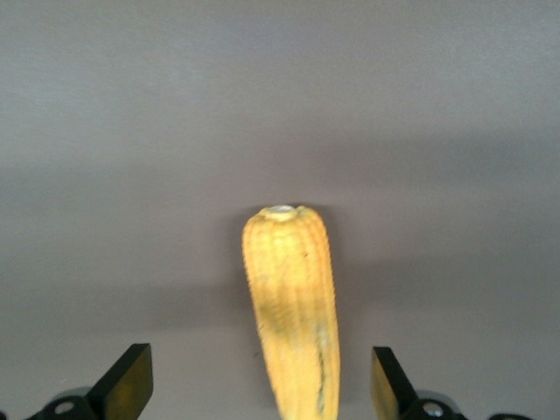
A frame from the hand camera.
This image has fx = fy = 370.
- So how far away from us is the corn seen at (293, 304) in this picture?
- roughly 8.0 in
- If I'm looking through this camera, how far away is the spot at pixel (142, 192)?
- roughly 9.3 in
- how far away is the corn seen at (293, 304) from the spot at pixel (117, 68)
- roughly 6.6 in
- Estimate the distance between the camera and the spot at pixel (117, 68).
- roughly 8.6 in
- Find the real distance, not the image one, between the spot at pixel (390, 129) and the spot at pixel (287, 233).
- roughly 3.6 in
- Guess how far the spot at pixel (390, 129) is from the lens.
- roughly 8.8 in
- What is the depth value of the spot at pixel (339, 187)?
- roughly 9.1 in
